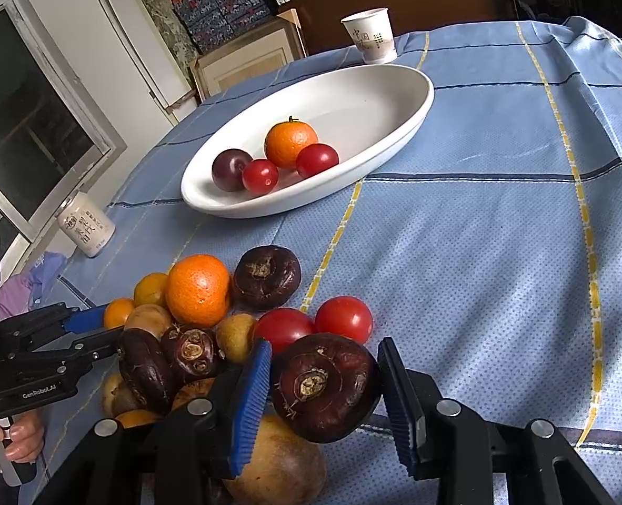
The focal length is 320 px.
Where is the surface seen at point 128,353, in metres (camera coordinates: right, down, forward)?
(-0.096, 0.052, 0.144)

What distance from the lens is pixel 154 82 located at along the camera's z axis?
1.332 metres

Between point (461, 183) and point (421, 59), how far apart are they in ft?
1.003

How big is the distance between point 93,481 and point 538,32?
63.3 cm

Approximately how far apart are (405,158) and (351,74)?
0.180 m

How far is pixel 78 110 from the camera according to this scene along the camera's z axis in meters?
1.106

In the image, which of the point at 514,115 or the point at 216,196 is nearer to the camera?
the point at 514,115

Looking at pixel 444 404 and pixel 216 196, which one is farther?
pixel 216 196

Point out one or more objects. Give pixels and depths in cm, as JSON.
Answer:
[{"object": "dark brown fruit", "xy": [324, 387], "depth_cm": 10.4}]

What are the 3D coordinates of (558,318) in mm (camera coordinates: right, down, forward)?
(114, 30, 116)

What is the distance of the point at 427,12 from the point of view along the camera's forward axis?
0.909m

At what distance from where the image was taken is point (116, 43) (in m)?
1.107

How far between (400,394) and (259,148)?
330 millimetres

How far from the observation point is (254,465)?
101mm

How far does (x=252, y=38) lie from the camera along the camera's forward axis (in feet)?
4.008

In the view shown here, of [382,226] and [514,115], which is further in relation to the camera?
[514,115]

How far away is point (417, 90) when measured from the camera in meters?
0.261

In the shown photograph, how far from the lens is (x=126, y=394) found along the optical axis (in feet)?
0.528
